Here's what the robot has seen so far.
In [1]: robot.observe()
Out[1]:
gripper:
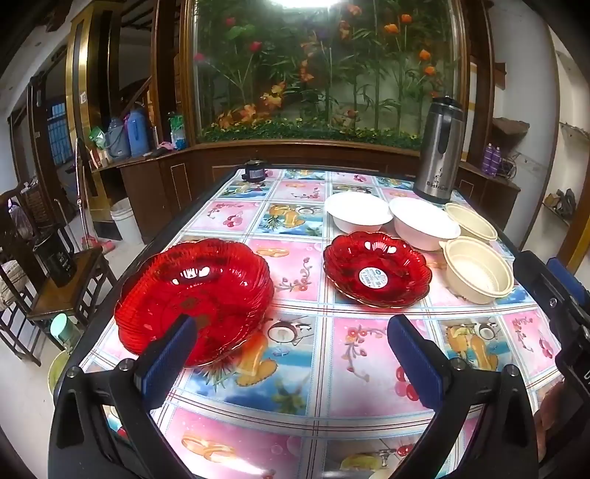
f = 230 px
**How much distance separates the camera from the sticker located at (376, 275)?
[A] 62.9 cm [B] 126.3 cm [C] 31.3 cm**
C

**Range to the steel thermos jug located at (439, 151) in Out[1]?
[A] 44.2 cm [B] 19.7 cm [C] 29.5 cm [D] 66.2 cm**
A

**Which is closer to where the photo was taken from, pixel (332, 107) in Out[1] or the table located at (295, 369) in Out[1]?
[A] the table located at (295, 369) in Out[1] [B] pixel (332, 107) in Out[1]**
A

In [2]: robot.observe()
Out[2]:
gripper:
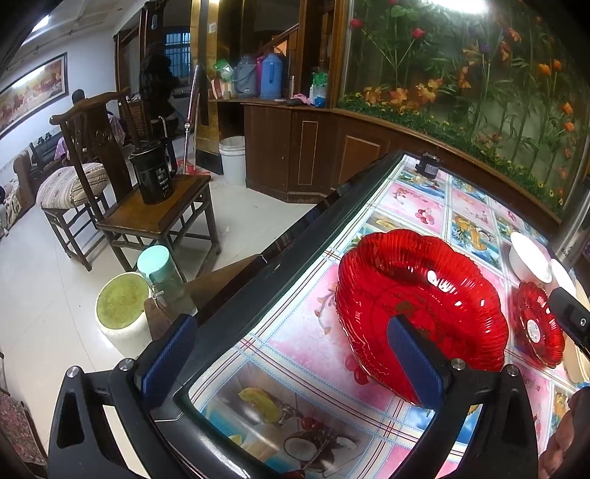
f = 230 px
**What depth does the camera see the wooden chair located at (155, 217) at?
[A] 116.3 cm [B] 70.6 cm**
B

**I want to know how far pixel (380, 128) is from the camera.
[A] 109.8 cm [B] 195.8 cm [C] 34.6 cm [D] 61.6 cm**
A

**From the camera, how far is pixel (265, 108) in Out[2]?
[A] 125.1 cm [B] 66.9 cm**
A

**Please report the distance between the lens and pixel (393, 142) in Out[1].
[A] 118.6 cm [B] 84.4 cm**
A

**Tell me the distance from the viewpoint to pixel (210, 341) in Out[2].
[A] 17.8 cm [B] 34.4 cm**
A

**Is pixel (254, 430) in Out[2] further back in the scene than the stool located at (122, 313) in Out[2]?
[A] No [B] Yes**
A

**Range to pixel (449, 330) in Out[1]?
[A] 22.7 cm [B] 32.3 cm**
A

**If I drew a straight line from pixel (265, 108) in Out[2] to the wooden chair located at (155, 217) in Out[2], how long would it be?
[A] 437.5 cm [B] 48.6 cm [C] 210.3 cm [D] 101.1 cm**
D

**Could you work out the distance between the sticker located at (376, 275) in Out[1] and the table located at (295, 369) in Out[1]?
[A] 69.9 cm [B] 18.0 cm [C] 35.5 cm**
B

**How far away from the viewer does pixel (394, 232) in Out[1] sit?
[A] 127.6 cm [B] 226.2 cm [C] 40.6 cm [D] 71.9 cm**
C

